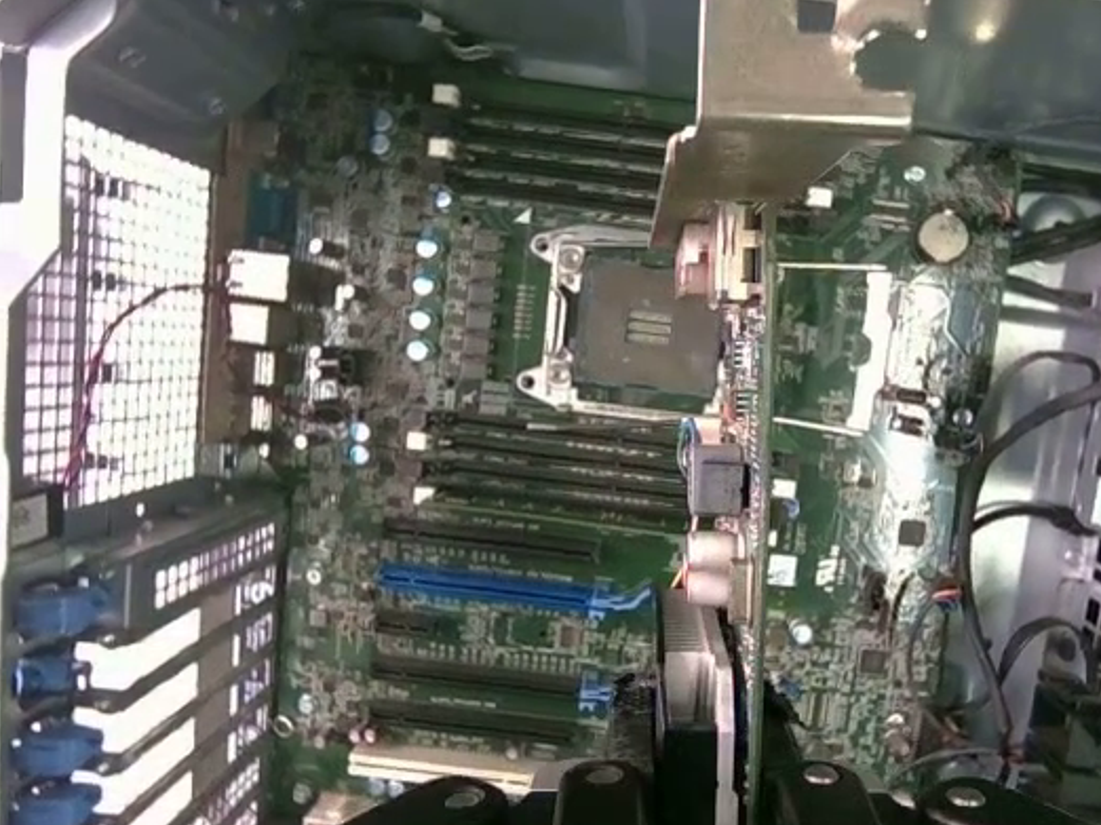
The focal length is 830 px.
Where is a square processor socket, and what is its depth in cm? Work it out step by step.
Pixel: (644, 336)
Opposite edges: (642, 387), (655, 269)
Apparent size = sqrt((655 - 642)^2 + (387 - 269)^2) = 119 px
Real size ≈ 4.7 cm
Depth = focal length * real size / apparent size = 830 * 4.7 / 119 = 32.8 cm
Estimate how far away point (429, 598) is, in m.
0.353
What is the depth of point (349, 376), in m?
0.336
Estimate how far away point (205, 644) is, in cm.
29.3
